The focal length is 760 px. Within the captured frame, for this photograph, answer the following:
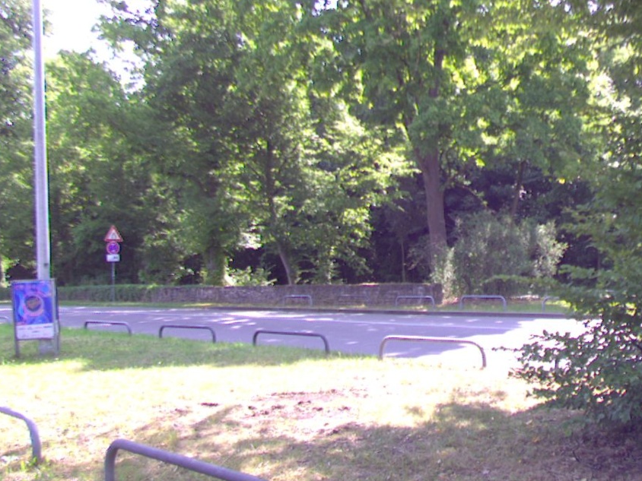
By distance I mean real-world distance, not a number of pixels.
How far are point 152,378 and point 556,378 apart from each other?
16.0ft

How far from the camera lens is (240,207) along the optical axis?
3387cm

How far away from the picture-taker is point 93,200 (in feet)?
161

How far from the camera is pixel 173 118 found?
33081 mm

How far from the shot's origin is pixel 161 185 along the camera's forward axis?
4211cm

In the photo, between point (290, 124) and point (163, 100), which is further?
point (290, 124)

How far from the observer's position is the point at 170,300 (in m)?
36.9

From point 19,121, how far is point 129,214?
1780cm

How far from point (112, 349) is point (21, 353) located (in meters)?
1.31

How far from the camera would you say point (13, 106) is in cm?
5683

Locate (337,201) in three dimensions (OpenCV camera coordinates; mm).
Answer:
(782, -1589, 32365)

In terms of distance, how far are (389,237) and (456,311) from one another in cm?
2531

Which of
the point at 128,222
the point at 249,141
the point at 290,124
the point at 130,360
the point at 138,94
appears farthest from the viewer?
the point at 128,222

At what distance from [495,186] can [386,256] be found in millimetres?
9032

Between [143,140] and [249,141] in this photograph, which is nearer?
[249,141]

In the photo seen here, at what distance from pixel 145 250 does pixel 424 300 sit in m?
22.9

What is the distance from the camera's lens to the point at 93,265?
4682cm

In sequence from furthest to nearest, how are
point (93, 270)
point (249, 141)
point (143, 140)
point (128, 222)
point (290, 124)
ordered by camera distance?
point (93, 270) > point (128, 222) > point (143, 140) > point (290, 124) > point (249, 141)

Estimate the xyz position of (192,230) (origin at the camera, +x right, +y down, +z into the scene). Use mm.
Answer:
(-6113, -469, 39424)

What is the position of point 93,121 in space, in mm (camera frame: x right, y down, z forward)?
(-9894, -5139, 36733)

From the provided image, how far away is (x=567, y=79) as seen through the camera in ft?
16.9

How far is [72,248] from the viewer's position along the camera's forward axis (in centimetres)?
4749

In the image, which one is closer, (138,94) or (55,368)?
(55,368)
